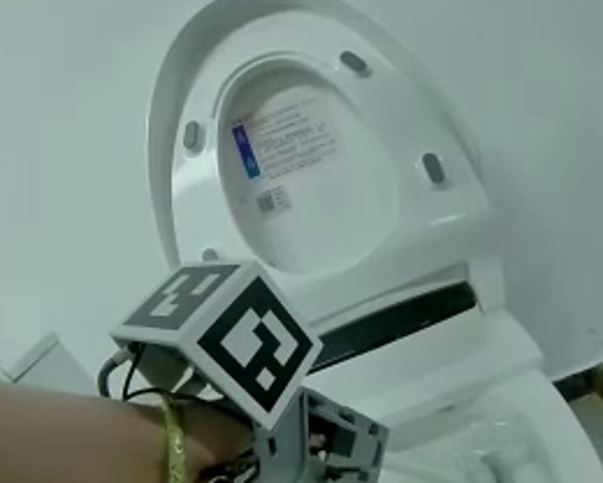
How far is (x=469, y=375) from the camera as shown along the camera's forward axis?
0.396m

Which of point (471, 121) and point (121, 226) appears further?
point (121, 226)

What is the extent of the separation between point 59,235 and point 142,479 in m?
0.729

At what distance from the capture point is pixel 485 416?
0.396 meters

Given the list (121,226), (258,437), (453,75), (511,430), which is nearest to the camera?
(258,437)

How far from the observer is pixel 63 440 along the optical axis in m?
0.131

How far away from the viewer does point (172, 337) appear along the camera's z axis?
0.490ft

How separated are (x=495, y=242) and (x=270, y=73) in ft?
1.271

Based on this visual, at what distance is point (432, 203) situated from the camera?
0.421 metres

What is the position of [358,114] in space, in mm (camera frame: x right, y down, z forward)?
(75, -182, 519)

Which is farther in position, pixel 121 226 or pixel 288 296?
pixel 121 226

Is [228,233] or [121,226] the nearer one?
[228,233]

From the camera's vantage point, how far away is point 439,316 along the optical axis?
1.405 ft

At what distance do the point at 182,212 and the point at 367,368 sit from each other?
32.1cm

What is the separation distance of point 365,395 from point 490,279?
0.232 meters

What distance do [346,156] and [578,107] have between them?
1.512 feet

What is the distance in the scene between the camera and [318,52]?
49.2 cm

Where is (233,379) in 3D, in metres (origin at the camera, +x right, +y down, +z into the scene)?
(-0.034, 0.061, 0.155)

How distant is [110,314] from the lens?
743 millimetres

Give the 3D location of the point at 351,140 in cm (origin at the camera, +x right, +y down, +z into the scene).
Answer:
(6.7, -14.5, 52.2)

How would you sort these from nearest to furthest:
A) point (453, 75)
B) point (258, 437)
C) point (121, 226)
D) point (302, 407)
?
point (258, 437), point (302, 407), point (453, 75), point (121, 226)

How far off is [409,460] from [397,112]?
503 mm

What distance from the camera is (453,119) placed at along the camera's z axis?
43.8 centimetres
